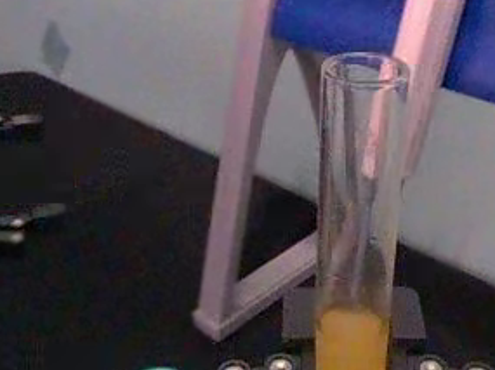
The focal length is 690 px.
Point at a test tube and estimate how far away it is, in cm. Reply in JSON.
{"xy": [363, 92], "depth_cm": 11.7}
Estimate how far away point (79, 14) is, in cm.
80.1
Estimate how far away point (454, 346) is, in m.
0.46
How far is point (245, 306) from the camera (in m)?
0.48
